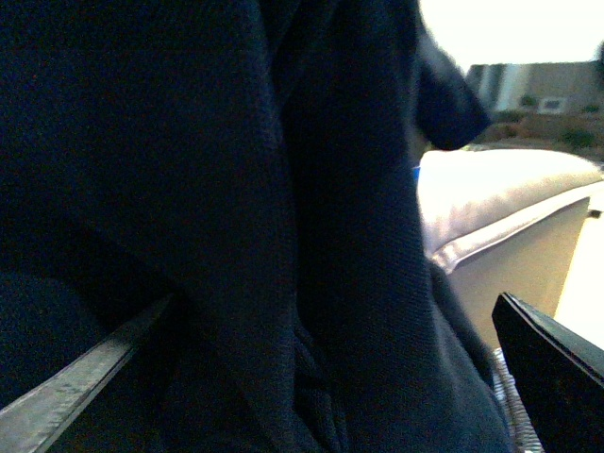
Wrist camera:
> Test item: indicate whether the dark cloth at (236,218) is located left or right of the gripper. Reply in plain English.
In the photo, the dark cloth at (236,218) is found to the left of the gripper.
> Should the arm shift up or down, in the image from its camera, to be aimed at the dark cloth at (236,218)? Reply in plain English.
As shown by the wrist cam, the gripper reaches the dark cloth at (236,218) in aim by moving up.
> What distance separates the dark cloth at (236,218) from the camera? Reply in plain English.
Looking through the camera, the dark cloth at (236,218) is about 0.067 metres away.
